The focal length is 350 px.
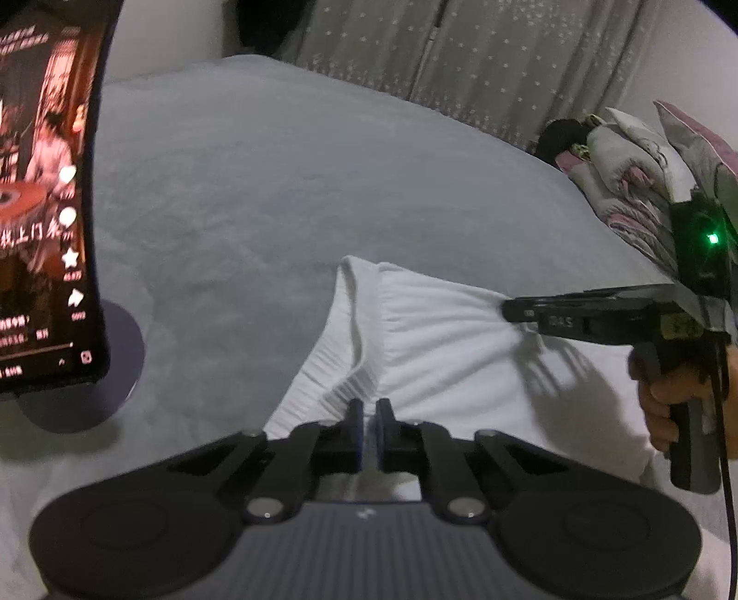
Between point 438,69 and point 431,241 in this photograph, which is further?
point 438,69

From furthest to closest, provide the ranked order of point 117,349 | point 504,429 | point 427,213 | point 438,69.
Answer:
point 438,69
point 427,213
point 504,429
point 117,349

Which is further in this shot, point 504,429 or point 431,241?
point 431,241

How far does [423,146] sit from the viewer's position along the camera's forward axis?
58.8 centimetres

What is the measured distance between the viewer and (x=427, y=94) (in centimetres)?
183.5

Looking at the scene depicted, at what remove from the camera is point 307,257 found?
237 mm

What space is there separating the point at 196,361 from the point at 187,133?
14.39 inches

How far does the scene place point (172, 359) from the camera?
0.15 m

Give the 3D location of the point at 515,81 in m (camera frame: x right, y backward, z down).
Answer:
(0.950, -1.640, -1.551)

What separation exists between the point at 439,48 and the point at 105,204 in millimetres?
2249

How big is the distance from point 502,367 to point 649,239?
933mm

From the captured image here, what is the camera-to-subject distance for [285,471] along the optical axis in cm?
7.0

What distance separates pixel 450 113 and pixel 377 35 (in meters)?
0.72

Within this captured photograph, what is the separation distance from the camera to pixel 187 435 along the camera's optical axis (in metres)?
0.13

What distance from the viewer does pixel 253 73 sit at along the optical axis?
81.0 centimetres

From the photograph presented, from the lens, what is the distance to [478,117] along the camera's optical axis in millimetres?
1866

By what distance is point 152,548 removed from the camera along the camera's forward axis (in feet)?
0.13

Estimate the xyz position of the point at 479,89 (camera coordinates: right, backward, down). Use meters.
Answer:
(0.724, -1.738, -1.502)

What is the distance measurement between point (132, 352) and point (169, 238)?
99 mm

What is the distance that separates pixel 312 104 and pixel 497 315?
0.63 meters

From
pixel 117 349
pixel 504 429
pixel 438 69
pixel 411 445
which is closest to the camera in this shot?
pixel 411 445

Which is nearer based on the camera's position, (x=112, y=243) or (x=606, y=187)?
(x=112, y=243)

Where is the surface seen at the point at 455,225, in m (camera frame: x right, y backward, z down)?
(0.096, -0.357, -0.109)
